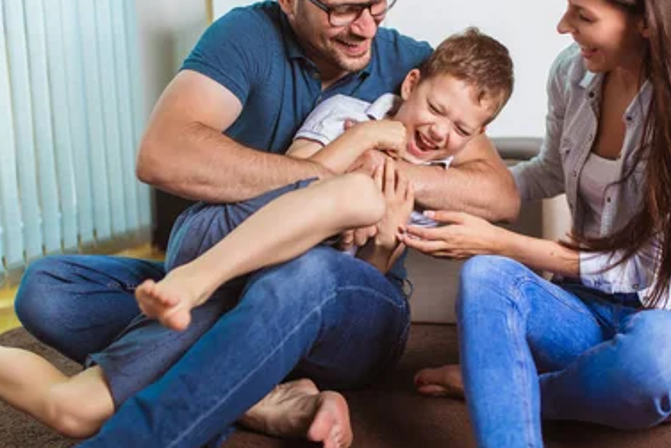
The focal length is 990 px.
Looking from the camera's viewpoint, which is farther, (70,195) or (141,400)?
(70,195)

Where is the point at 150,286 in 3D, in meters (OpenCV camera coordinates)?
(-0.23, 0.08, 1.26)

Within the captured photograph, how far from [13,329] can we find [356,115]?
1.24m

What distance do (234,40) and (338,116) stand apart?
0.75 ft

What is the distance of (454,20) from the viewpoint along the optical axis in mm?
3205

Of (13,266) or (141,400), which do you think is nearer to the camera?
(141,400)

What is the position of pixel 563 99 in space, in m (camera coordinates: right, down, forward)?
(0.41, -0.22, 1.74)

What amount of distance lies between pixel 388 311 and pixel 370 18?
0.52 m

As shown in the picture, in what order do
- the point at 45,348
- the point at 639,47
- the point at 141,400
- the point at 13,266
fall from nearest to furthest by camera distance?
the point at 141,400
the point at 639,47
the point at 45,348
the point at 13,266

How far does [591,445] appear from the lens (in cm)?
157

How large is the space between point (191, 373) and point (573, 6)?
0.78 metres

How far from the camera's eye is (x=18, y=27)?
10.0 feet

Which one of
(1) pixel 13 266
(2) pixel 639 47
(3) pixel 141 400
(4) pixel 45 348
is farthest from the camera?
(1) pixel 13 266

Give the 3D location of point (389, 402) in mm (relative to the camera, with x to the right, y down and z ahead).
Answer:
(99, 322, 1795)

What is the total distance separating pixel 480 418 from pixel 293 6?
0.87 m

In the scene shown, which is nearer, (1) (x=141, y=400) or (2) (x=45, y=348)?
(1) (x=141, y=400)

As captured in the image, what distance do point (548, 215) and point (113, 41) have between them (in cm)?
188

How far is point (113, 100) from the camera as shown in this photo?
3.53m

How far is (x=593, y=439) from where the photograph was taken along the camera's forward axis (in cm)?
159

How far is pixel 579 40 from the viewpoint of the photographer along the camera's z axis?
1503 millimetres

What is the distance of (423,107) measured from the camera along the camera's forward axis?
176 centimetres

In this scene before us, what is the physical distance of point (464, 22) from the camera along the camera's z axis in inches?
126

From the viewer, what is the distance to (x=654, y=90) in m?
1.43
